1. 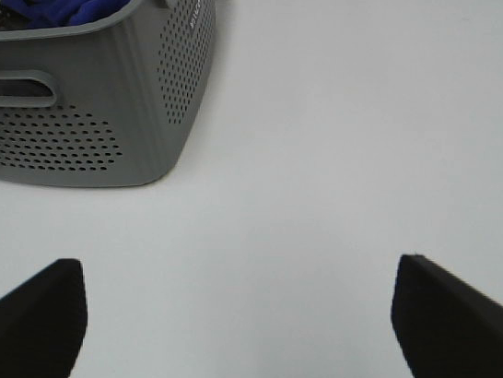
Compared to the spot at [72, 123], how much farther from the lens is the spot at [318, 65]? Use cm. 19.4
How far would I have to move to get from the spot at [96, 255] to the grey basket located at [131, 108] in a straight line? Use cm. 14.2
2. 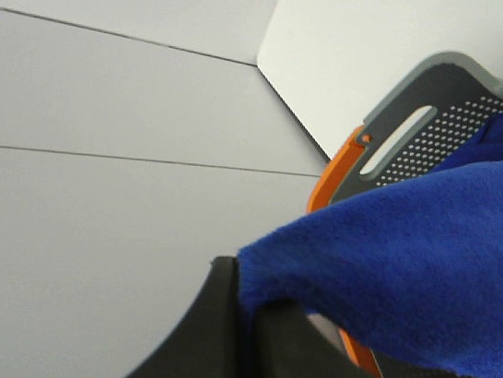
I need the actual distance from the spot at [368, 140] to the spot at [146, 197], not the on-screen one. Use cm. 27.4
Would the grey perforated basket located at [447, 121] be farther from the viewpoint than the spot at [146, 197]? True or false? false
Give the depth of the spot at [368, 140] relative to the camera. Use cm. 47.9
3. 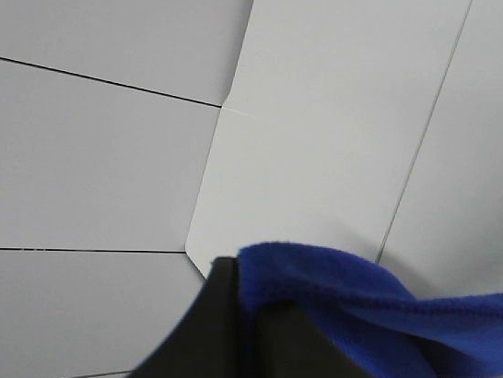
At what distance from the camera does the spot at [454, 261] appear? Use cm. 58.5
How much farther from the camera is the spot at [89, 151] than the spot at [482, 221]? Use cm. 47.2
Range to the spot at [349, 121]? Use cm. 76.2
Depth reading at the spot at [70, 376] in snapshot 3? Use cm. 70.4
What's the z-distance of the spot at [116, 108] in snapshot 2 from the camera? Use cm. 69.2
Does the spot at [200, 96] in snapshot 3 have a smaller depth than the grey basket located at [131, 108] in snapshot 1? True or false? false
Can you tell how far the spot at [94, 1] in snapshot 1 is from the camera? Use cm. 51.3
